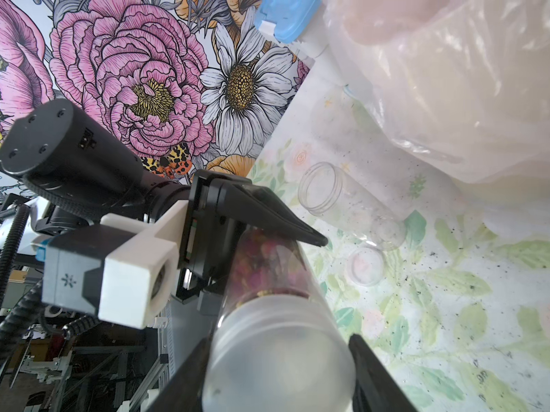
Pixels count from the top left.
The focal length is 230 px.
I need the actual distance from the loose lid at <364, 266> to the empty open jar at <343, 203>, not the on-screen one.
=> approx 166mm
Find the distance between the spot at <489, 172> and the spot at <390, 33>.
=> Roughly 95mm in a straight line.
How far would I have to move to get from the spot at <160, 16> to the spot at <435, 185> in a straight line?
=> 611mm or so.
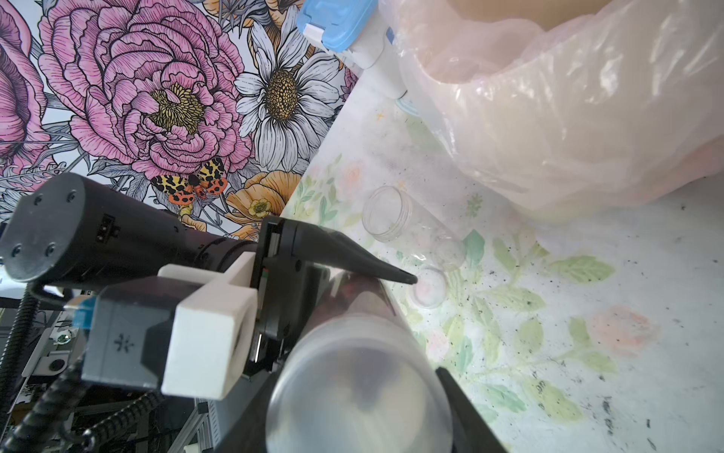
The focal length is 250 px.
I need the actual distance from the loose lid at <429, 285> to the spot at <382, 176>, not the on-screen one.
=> approx 223mm
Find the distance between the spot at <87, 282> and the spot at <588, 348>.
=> Roughly 411mm in a straight line.
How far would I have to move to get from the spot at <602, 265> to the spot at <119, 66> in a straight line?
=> 763mm or so.
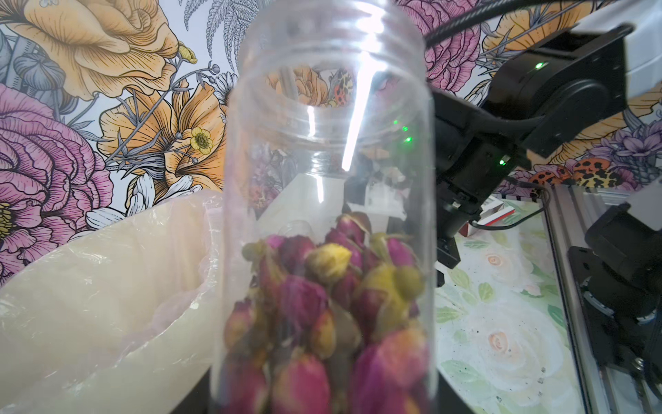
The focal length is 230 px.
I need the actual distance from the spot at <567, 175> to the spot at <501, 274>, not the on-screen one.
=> approx 348mm
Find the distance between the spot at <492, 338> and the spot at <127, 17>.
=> Roughly 824mm in a straight line.
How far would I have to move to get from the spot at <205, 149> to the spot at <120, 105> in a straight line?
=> 186mm or so.
